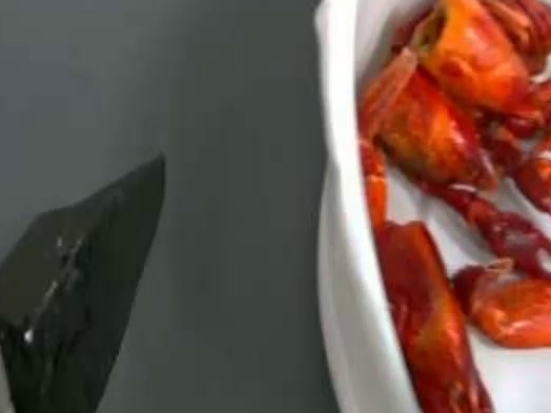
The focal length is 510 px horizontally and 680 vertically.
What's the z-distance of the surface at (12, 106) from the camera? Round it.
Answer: 19 centimeters
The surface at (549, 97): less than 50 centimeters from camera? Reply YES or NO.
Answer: YES
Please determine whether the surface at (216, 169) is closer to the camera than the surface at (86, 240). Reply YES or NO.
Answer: NO
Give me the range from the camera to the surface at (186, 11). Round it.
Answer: 21 centimeters
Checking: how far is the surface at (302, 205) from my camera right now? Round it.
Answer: 20 centimeters
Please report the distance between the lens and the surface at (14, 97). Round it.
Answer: 19 centimeters
